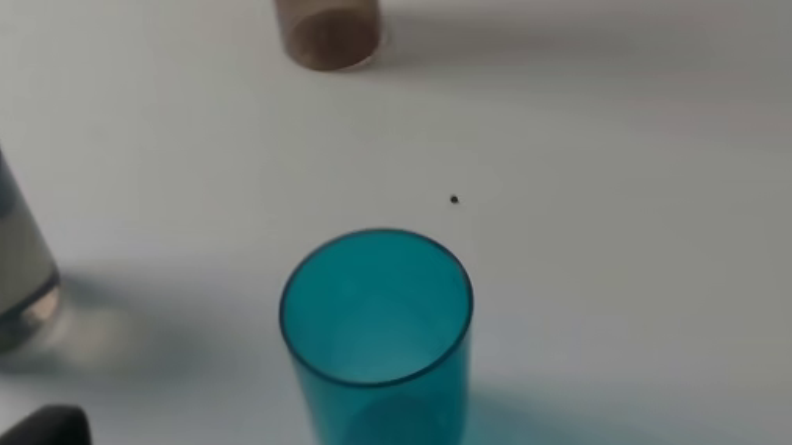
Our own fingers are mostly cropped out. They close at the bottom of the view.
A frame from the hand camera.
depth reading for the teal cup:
41.4 cm
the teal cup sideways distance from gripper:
1.8 cm left
